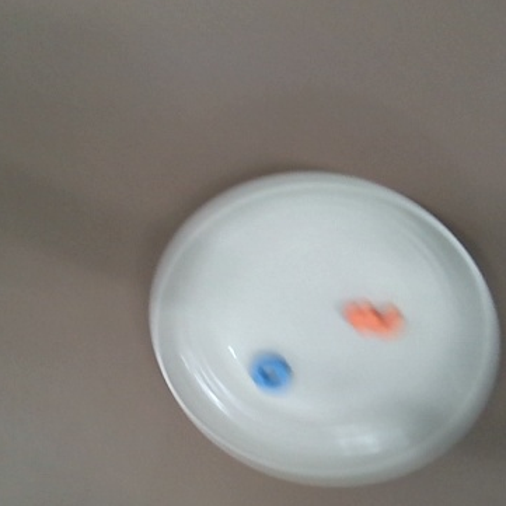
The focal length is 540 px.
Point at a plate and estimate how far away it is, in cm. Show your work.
Location: (327, 331)
Edges: (152, 329), (498, 329)
Span in the image = 498 - 152 = 346 px
Physical span ≈ 19.9 cm
Distance = focal length · physical span / span in the image = 540 · 19.9 / 346 = 31.1 cm
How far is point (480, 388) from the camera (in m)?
0.308
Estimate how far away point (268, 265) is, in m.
0.322
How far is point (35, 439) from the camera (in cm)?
43.9
